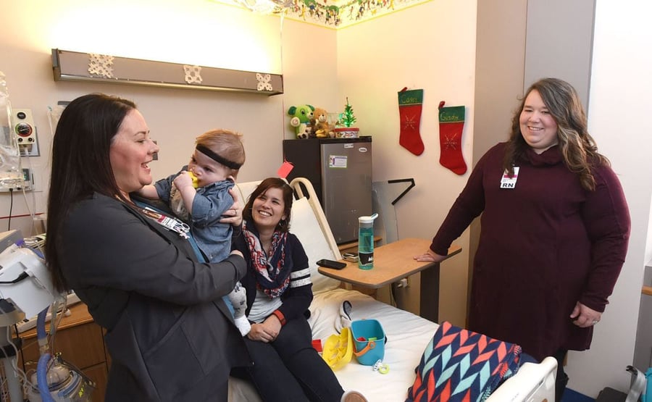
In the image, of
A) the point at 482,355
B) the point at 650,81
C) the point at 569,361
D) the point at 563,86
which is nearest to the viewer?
the point at 482,355

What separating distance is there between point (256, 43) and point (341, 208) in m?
1.44

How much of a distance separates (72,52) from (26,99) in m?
0.37

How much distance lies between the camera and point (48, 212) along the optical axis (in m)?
0.98

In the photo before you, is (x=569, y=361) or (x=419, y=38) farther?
(x=419, y=38)

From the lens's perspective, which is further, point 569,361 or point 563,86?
point 569,361

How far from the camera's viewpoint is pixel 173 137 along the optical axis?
2.75 m

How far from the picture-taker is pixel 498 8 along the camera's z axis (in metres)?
2.42

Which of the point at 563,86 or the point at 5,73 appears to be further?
the point at 5,73

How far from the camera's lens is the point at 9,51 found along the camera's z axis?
6.99ft

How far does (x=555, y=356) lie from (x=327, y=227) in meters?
1.38

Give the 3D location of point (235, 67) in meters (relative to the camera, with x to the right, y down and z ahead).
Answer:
(-0.67, -1.00, 2.98)

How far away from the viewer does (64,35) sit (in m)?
2.28

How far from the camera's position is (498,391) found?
1021mm

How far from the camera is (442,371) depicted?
138 cm

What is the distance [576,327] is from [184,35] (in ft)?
9.26

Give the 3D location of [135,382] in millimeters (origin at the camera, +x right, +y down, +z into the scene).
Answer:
(-491, 469, 1026)

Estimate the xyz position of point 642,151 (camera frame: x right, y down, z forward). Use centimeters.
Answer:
(157, -25, 198)

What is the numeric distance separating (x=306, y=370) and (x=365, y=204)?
180cm

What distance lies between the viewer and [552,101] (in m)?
1.59

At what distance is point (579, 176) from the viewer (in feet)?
5.12

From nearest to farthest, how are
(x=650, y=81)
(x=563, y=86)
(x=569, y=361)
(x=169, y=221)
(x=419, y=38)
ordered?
(x=169, y=221), (x=563, y=86), (x=650, y=81), (x=569, y=361), (x=419, y=38)

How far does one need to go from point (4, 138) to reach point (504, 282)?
257 cm
